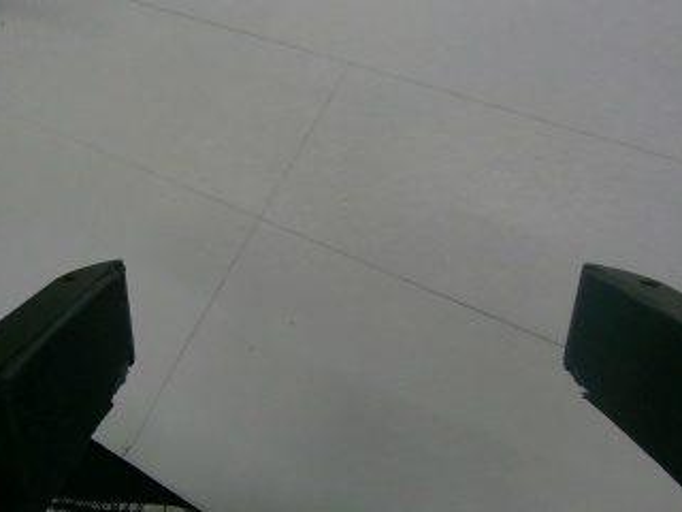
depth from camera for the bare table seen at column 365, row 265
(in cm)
Roughly 19.2 cm
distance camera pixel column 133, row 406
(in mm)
Roughly 176 mm
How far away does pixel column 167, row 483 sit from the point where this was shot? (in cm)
Roughly 16.5 cm
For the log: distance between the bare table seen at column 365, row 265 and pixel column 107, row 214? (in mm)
Roughly 121 mm
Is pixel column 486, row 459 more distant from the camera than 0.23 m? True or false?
False
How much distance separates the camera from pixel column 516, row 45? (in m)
Roughly 0.229 m
